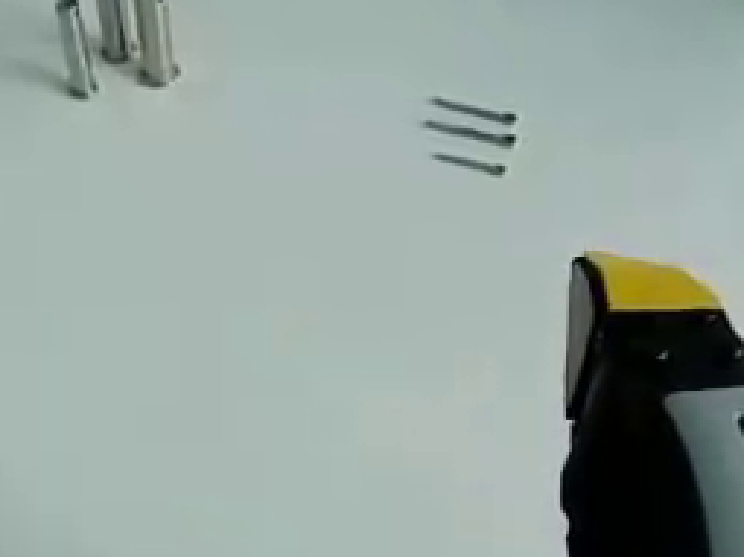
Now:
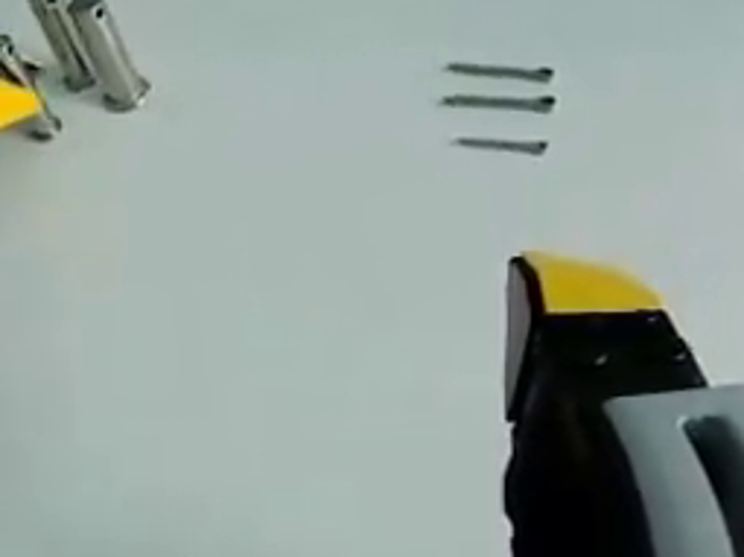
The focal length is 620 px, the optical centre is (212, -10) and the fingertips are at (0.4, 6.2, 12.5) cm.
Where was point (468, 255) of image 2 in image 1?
[439, 260]
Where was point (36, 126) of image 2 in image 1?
[76, 86]
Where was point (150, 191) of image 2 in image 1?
[176, 155]
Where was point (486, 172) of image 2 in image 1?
[455, 187]
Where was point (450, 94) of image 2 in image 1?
[432, 120]
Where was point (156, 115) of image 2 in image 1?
[184, 96]
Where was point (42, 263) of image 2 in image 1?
[74, 201]
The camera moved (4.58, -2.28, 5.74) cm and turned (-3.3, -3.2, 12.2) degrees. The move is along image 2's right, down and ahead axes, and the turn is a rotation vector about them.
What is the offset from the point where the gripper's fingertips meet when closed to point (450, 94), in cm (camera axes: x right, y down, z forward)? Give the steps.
Match in image 1: (432, 120)
Lens distortion: significant, but it mostly cancels in the depth
Without the rotation = (432, 120) rotated by (3.3, 3.2, -12.2) degrees = (489, 32)
Disparity in y = 32 - 94 = -62 px
Pixels from centre = 32 - (-10) = 42 px
Depth = (focal length * move down - pixels from centre * move ahead) / disparity = (620 * (-2.28) - 42 * 5.74) / (-62) = (-1413.6 - 241.08) / (-62) = -1654.68 / (-62) = 26.7 cm
Right of the camera: about 10.9 cm
Down from the camera: about 4.8 cm
From the fingertips = (right, down, depth) - fingertips = (10.9, 4.8, 26.7) - (0.4, 6.2, 12.5) = (10.5, -1.4, 14.2) cm
Would closing now pinch that exact spot? no
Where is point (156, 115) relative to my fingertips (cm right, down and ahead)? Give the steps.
Match in image 1: (184, 96)
Lens distortion: small
Without the rotation = (184, 96) rotated by (3.3, 3.2, -12.2) degrees = (238, 60)
Disparity in x = 238 - 156 = 82 px
Pixels from centre = 238 - 212 = 26 px
Depth = (focal length * move right - pixels from centre * move ahead) / disparity = (620 * 4.58 - 26 * 5.74) / 82 = (2839.6 - 149.24) / 82 = 2690.36 / 82 = 32.8 cm
Right of the camera: about -3.1 cm
Down from the camera: about 6.7 cm
From the fingertips = (right, down, depth) - fingertips = (-3.1, 6.7, 32.8) - (0.4, 6.2, 12.5) = (-3.5, 0.5, 20.3) cm
Would closing now pinch that exact spot? no
